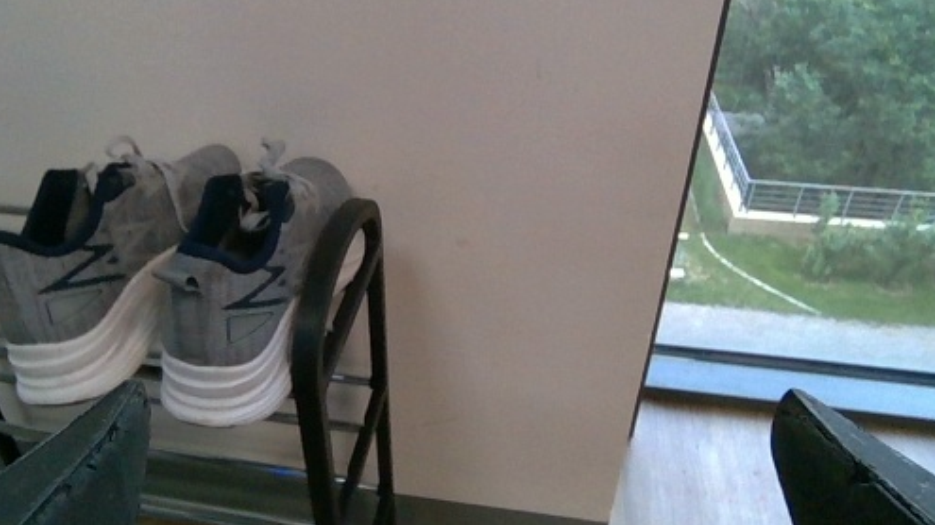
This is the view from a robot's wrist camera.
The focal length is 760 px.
Operator: How far from the camera would you say the shoes located at [157, 276] is? (Unit: cm) Answer in JSON.
Robot: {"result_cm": 40.5}
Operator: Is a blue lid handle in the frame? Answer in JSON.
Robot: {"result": false}
